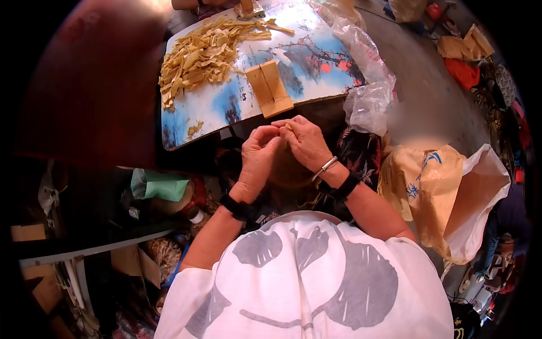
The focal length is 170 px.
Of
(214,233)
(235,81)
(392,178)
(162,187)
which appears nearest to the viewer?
(214,233)

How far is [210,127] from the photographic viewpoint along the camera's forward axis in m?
0.41

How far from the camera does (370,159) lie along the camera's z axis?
1.224 feet

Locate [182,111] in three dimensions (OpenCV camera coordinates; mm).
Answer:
(-254, -211, 422)

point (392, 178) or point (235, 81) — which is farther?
point (392, 178)

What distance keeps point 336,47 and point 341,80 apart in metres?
0.13

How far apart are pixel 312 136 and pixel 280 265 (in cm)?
22.3

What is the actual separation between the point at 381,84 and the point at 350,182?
0.810ft

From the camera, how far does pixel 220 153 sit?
0.48 meters

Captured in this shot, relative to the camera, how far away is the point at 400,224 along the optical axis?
0.25 m

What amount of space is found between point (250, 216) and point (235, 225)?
4.1 centimetres

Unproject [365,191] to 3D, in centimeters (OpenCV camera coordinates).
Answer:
(17.2, 1.3, 28.2)

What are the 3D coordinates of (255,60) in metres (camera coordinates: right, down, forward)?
(-0.043, -0.348, 0.394)

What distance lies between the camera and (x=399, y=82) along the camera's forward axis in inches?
27.45

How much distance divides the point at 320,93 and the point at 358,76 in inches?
5.26

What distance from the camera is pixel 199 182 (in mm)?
883

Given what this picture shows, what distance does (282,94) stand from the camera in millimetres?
372

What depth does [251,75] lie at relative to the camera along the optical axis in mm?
344

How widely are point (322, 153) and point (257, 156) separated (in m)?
0.12

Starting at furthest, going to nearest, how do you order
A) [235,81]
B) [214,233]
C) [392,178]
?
[392,178] > [235,81] > [214,233]

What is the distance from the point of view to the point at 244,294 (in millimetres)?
163

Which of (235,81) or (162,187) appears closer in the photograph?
(235,81)
